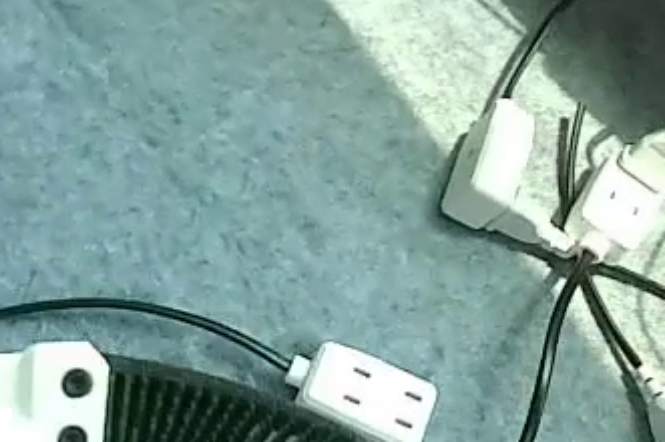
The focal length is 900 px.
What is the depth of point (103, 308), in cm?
35.3
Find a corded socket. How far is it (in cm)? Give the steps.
Position in the image: (370, 392)
Edges: (305, 366), (427, 422)
Apparent size = √((427 − 305)² + (422 − 366)²) = 134 px
True size ≈ 5.0 cm
Distance from the camera = focal length × true size ÷ apparent size = 900 × 5.0 ÷ 134 = 33.6 cm
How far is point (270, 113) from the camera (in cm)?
39.1
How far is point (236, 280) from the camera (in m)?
0.37
